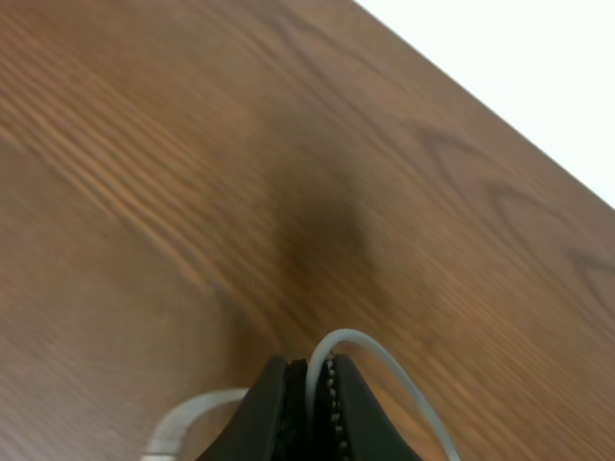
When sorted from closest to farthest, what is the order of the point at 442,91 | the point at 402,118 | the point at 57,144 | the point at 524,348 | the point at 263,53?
the point at 57,144 → the point at 524,348 → the point at 263,53 → the point at 402,118 → the point at 442,91

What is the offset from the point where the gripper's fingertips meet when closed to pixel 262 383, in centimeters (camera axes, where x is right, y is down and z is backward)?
(-0.8, -0.6, 1.8)

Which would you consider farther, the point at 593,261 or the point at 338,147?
the point at 593,261

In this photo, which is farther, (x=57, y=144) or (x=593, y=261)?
(x=593, y=261)

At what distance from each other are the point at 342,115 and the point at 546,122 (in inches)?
8.96

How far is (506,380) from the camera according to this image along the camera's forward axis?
1.087ft

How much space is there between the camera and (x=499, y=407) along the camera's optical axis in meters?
0.320

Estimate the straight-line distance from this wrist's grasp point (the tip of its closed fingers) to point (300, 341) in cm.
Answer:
19.9

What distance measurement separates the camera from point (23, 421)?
22.4cm

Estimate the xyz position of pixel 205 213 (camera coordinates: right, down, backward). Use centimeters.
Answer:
(-7.4, -1.3, -30.3)

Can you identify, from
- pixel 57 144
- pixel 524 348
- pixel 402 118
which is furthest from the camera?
pixel 402 118

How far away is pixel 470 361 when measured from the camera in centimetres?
32.8

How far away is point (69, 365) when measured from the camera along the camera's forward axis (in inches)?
9.46

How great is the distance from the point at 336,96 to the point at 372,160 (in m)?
0.071

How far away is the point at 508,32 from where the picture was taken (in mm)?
396

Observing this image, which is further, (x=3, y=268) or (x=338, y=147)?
(x=338, y=147)

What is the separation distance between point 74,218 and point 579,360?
42.2 centimetres

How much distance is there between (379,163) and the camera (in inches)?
14.76

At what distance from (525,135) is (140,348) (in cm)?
43.9

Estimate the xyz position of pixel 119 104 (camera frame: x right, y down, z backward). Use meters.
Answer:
(-0.142, -0.095, -0.313)

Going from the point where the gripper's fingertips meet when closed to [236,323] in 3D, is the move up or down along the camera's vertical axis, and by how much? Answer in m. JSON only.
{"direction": "down", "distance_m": 0.029}

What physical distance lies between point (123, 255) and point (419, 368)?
0.226 metres

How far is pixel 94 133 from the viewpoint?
0.978 ft

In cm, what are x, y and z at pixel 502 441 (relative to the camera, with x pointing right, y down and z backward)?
(14.8, 15.9, -31.1)

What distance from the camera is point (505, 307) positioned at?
1.177 ft

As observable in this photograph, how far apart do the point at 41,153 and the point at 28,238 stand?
6.2 cm

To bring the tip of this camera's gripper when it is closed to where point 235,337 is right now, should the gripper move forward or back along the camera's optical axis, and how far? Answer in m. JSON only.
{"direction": "forward", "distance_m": 0.181}
